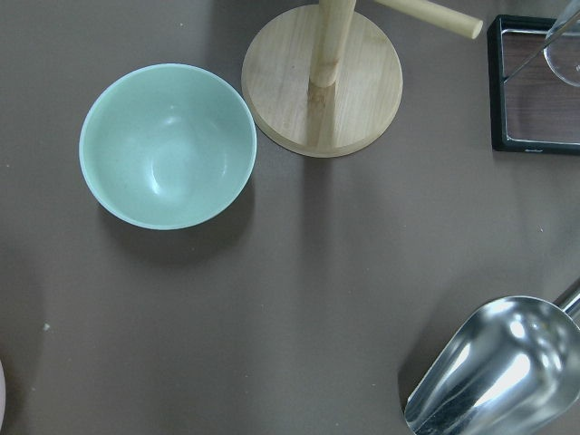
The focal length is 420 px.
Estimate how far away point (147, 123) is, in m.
0.358
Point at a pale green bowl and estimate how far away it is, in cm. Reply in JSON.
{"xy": [168, 146], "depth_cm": 36.7}
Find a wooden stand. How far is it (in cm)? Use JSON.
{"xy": [322, 86], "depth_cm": 38.1}
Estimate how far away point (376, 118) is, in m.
0.380
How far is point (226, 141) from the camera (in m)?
0.354
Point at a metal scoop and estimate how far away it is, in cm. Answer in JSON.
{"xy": [494, 372], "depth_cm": 32.8}
